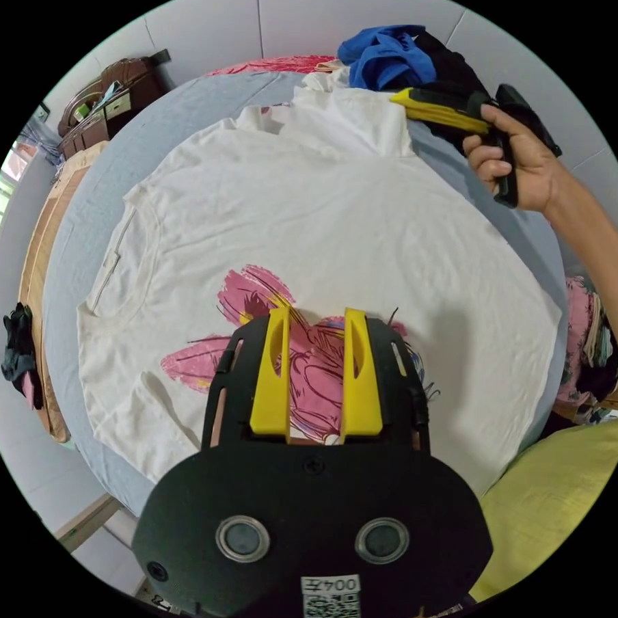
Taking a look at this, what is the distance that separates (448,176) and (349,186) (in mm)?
177

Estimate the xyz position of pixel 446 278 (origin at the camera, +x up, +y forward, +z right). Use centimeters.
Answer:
(3.6, 18.6, 15.7)

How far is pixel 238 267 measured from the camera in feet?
0.595

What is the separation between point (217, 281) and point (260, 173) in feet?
0.441

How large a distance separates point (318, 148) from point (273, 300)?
0.200m

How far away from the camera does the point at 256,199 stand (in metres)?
0.187

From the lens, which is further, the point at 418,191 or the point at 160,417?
the point at 418,191

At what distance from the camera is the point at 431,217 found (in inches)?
7.54

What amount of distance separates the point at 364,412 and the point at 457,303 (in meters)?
0.199

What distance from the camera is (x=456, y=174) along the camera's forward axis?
205 mm

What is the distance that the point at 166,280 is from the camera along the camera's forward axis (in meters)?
0.178

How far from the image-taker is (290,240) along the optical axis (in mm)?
185

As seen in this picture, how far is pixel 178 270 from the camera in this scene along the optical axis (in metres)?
0.179

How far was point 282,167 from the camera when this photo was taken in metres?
0.190

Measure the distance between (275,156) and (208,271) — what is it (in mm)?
158

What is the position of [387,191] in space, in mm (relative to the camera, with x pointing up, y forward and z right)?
(140, 191, 92)

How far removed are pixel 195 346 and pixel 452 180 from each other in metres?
0.407

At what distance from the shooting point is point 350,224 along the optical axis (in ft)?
0.614

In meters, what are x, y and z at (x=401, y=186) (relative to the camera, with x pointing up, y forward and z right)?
(0.151, 0.193, 0.112)
